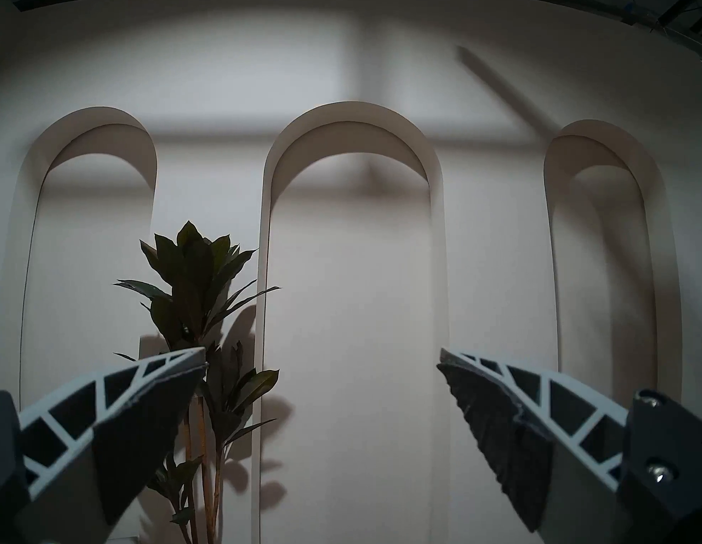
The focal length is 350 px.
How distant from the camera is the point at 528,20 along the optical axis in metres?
1.700

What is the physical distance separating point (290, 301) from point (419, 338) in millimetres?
625

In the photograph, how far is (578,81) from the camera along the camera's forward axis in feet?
5.484

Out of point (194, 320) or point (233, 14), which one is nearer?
point (194, 320)

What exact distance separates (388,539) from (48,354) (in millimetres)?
1862

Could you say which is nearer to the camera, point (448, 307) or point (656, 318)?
point (448, 307)

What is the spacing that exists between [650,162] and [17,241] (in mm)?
3348

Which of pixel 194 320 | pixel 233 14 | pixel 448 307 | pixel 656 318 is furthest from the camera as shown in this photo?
pixel 656 318

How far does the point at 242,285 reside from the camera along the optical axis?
1409 millimetres

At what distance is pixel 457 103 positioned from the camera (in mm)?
1591

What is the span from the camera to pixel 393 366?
5.275ft

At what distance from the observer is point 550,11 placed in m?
1.728

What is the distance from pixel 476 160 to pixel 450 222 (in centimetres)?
33.0

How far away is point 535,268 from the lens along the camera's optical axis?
4.975 ft

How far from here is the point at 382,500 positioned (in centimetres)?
153.2

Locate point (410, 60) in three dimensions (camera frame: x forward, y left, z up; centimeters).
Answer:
(160.2, -30.2, 103.6)

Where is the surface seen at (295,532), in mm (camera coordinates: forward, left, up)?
(1486, 242, -1205)

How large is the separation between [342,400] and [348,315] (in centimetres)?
38.4

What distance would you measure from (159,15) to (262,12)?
0.569 meters

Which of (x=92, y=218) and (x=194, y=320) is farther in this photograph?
(x=92, y=218)

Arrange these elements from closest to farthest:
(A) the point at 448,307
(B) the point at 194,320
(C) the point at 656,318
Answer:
(B) the point at 194,320, (A) the point at 448,307, (C) the point at 656,318

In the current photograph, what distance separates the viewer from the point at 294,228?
5.420 feet

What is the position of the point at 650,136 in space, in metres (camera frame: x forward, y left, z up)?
(1.671, -1.681, 0.732)
